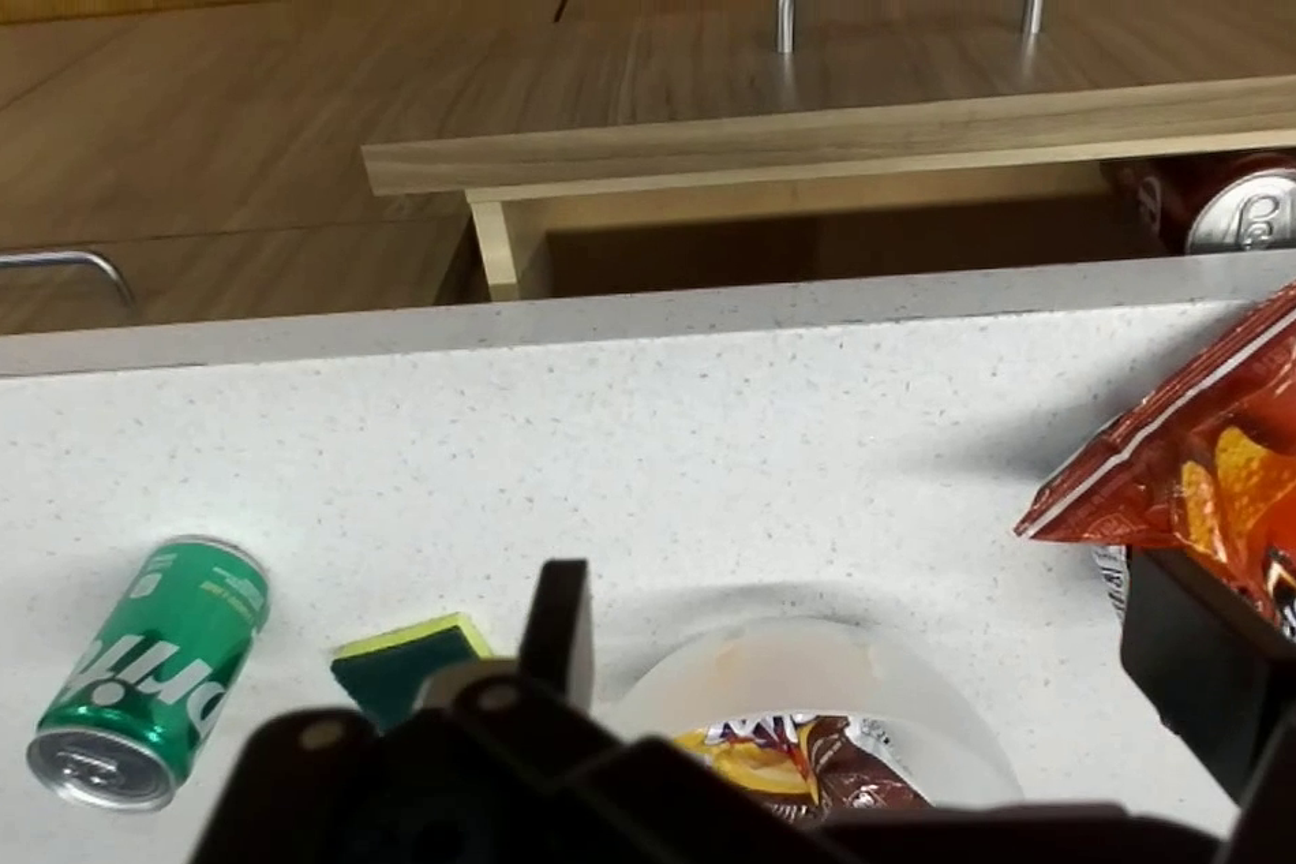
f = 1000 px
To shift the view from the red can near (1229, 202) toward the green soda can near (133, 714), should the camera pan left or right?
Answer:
left
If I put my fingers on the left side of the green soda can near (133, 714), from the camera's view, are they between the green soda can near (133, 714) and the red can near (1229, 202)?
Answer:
no
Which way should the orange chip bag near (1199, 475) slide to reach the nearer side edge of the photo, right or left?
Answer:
right
